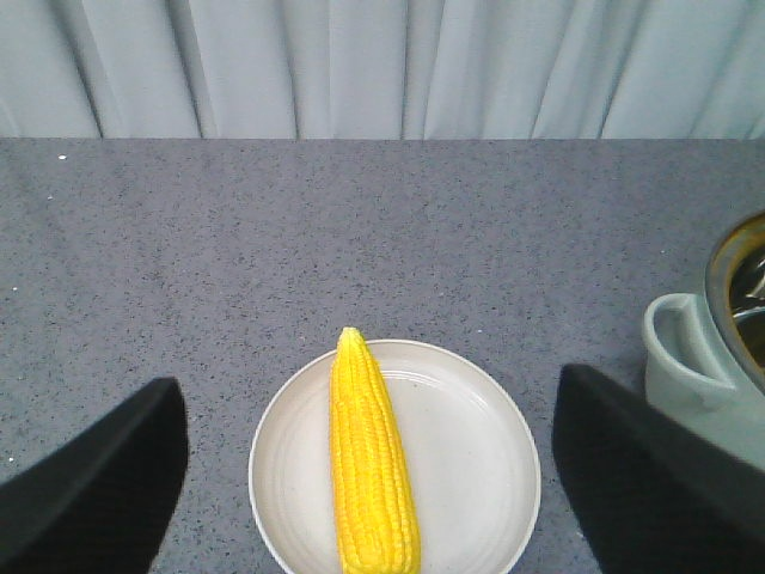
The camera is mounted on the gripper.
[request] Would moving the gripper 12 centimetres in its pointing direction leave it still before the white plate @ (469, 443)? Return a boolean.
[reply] True
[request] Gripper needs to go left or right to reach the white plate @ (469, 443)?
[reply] Right.
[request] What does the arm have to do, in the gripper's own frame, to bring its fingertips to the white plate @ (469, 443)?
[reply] Right: 7.6 centimetres, down: 20.9 centimetres, forward: 25.0 centimetres.
